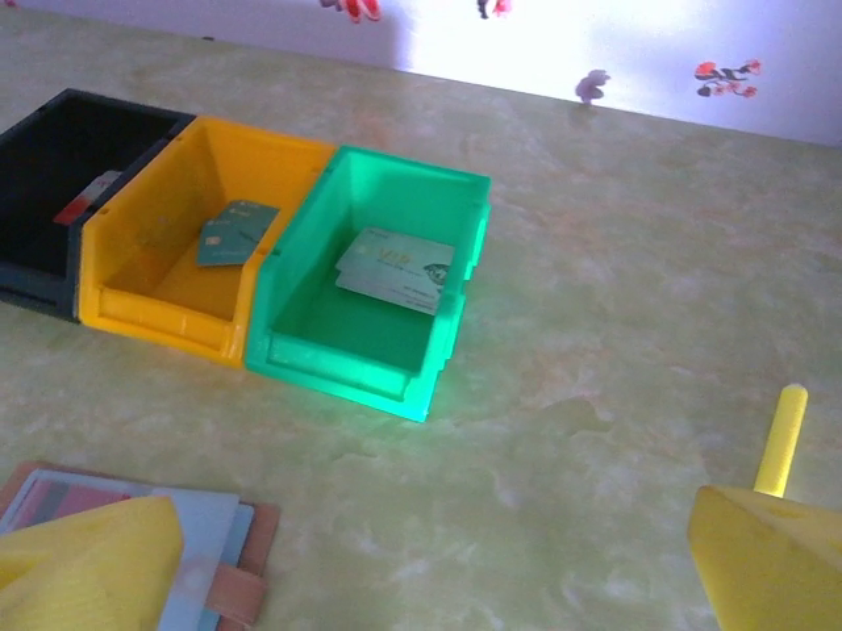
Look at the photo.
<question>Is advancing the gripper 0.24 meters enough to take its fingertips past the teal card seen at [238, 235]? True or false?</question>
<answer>False.</answer>
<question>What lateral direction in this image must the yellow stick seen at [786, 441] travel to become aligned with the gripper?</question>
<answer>Left.</answer>
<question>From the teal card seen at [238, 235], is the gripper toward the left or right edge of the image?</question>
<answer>Right.</answer>
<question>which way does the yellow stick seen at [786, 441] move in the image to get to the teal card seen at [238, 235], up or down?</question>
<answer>Up.</answer>
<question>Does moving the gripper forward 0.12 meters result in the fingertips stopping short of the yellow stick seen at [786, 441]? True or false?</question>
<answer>True.</answer>
